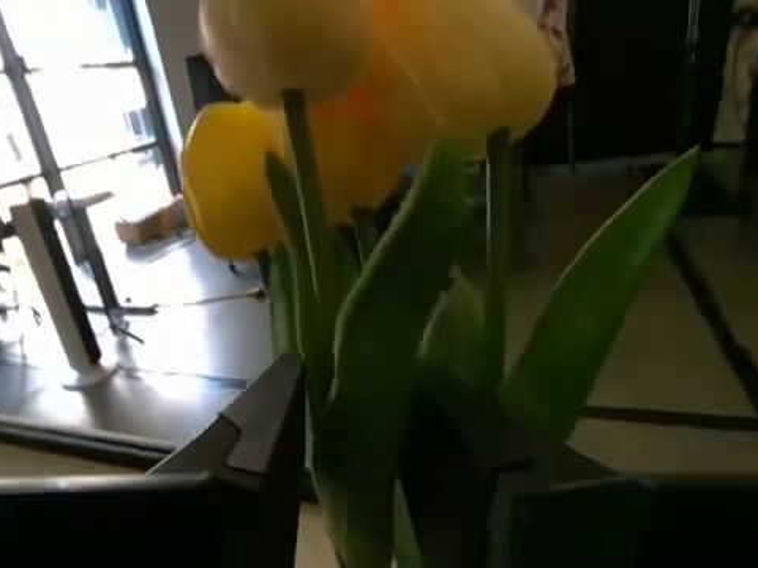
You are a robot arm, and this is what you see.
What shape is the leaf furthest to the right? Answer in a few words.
Long, tapering to a point
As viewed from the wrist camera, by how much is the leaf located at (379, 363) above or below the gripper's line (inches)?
0.6 inches up
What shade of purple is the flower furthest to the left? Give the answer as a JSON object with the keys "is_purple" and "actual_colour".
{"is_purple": false, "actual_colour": "yellow"}
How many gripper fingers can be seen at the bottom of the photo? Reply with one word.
Two
